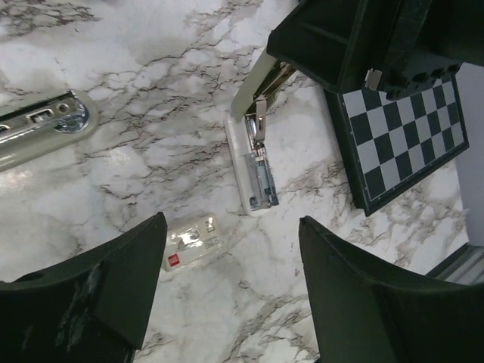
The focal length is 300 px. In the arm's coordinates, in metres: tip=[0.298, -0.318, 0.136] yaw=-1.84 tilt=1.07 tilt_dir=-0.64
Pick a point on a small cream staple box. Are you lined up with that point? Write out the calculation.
Small cream staple box: pixel (190, 241)
Where the gripper would land if lowered vertically: (158, 217)
Error right in the picture: about 0.022 m
Error up in the picture: about -0.021 m
Picture right, in the arm's axes = (cos(yaw), sin(yaw)) = (cos(-1.84), sin(-1.84)) = (-0.266, -0.964)
Picture up, in the arm's axes = (-sin(yaw), cos(yaw)) = (0.964, -0.266)
Move = error right * picture right + error up * picture up = 0.022 * (-0.266, -0.964) + (-0.021) * (0.964, -0.266) = (-0.026, -0.016) m
Target = tip + move = (0.298, -0.318) + (-0.026, -0.016) = (0.272, -0.334) m
Length of the move = sqrt((-0.026)^2 + (-0.016)^2) = 0.031 m
Lined up (within 0.02 m)? 0.031 >= 0.02, so no
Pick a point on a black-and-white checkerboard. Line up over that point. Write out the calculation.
Black-and-white checkerboard: pixel (401, 140)
Where the gripper would land if lowered vertically: (158, 217)
Error right in the picture: about 0.325 m
Error up in the picture: about 0.100 m
Picture right, in the arm's axes = (cos(yaw), sin(yaw)) = (cos(-1.84), sin(-1.84)) = (-0.266, -0.964)
Picture up, in the arm's axes = (-sin(yaw), cos(yaw)) = (0.964, -0.266)
Move = error right * picture right + error up * picture up = 0.325 * (-0.266, -0.964) + 0.100 * (0.964, -0.266) = (0.010, -0.340) m
Target = tip + move = (0.298, -0.318) + (0.010, -0.340) = (0.308, -0.658) m
Length of the move = sqrt(0.010^2 + (-0.340)^2) = 0.340 m
Lined up already (within 0.02 m)? 0.340 >= 0.02, so no
